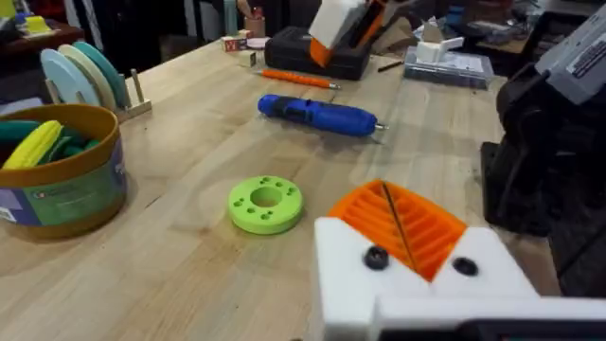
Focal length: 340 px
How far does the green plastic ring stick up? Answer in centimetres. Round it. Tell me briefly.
It stands 2 cm high.
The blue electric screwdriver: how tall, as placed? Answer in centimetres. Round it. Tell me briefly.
It stands 4 cm high.
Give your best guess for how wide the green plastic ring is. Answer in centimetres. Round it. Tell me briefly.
8 cm, roughly.
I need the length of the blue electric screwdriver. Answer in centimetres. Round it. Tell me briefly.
About 23 cm.
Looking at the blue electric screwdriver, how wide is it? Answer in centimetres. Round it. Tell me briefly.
My estimate is 4 cm.
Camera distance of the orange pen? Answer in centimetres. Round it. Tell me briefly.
Roughly 76 cm.
